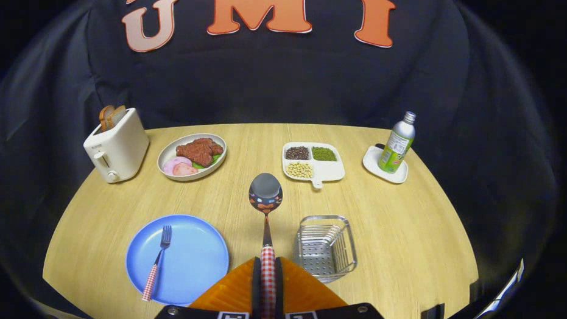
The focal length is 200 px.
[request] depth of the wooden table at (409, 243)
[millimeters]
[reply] 314 mm
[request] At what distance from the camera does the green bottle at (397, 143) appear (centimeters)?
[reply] 42.3 cm
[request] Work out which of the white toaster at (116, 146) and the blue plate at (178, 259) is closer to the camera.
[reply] the blue plate
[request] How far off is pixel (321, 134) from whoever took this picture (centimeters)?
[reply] 63.7 cm
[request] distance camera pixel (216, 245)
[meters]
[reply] 0.302 m
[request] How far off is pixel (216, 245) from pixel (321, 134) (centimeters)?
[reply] 48.8 cm
